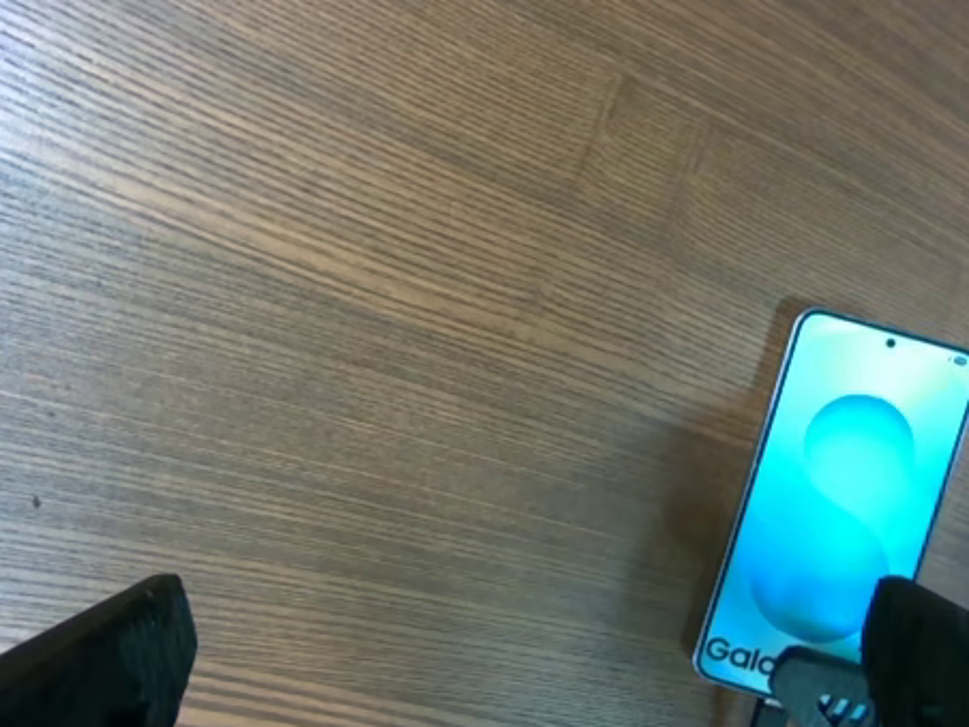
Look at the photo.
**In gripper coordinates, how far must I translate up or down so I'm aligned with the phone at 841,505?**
96 mm down.

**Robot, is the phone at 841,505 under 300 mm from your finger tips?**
Yes.

